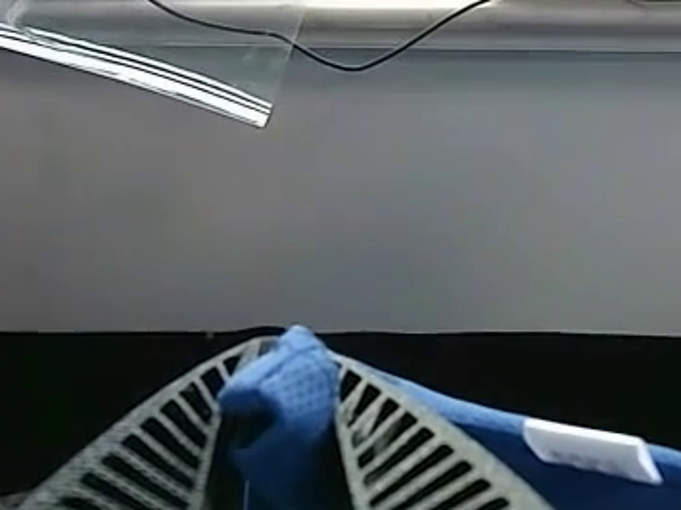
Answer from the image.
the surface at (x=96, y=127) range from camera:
62.1 centimeters.
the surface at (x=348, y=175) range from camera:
63.3 centimeters.
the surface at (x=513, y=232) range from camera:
65.3 centimeters.
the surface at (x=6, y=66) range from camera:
59.7 centimeters.
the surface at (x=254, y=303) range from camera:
68.9 centimeters.
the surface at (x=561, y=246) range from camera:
65.7 centimeters.
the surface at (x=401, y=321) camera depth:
69.1 centimeters.
